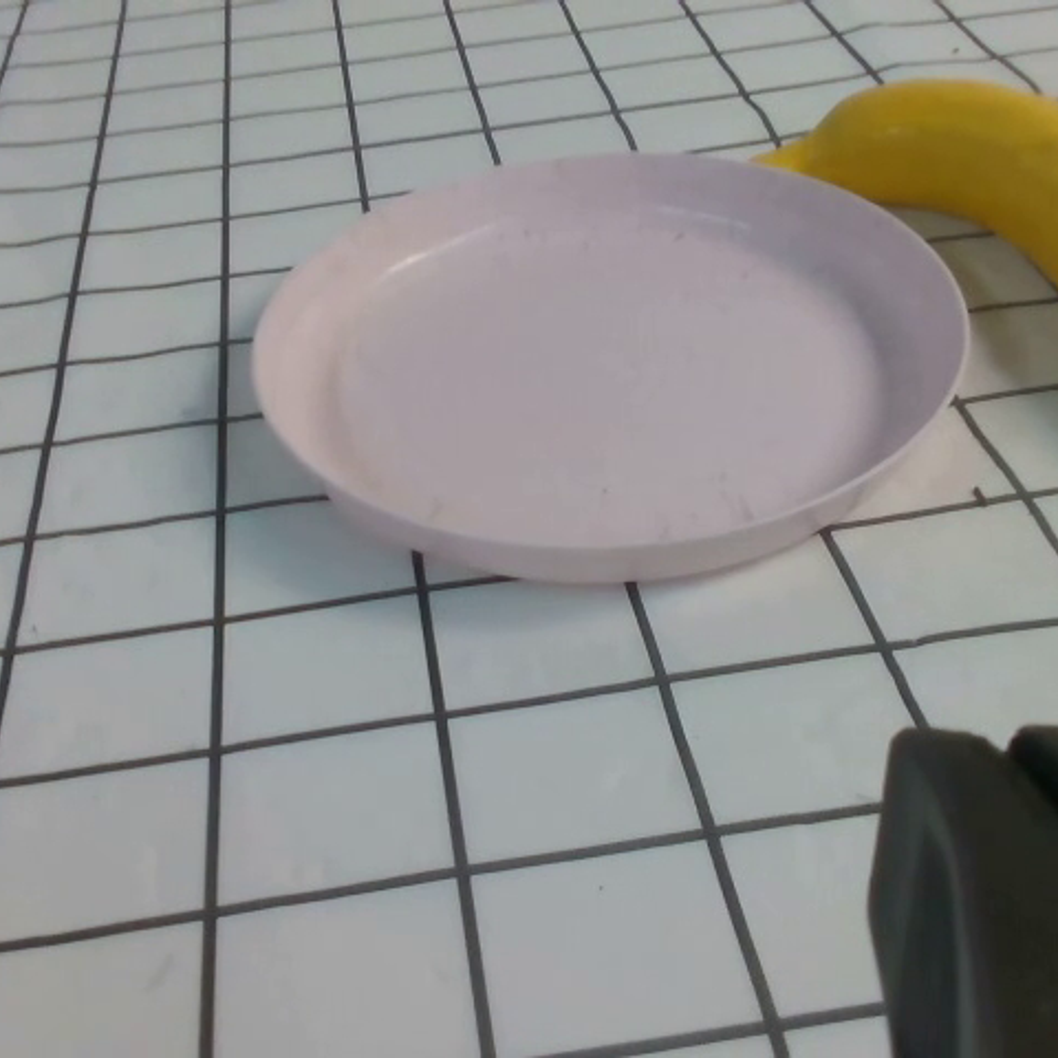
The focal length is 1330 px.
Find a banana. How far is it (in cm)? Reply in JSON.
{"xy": [1034, 186], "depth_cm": 36.9}
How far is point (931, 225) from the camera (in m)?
0.411
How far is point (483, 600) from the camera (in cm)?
30.9
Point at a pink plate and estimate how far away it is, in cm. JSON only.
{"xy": [616, 364], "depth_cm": 37.0}
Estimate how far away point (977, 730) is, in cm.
26.9
